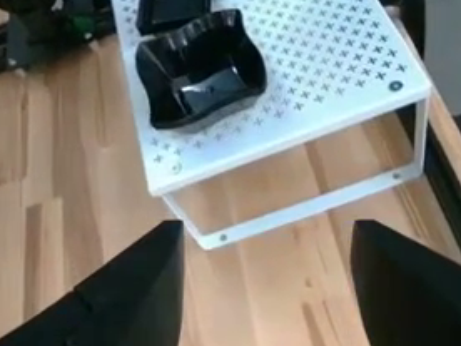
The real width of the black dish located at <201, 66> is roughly 3 in.
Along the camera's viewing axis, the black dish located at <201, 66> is 17 in out.
